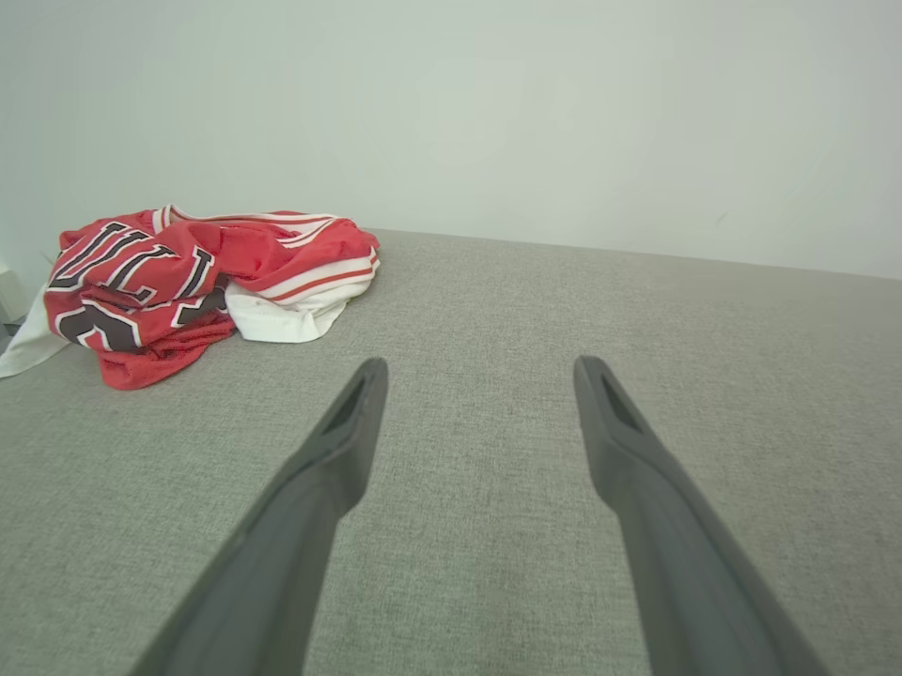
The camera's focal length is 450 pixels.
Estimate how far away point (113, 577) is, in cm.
17.9
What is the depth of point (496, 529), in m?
0.198
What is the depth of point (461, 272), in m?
0.385
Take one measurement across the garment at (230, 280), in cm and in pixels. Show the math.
Real span ≈ 24.0 cm
Edges: (26, 322), (374, 251)
Span in pixels = √((374 - 26)² + (322 - 251)²) = 355 px
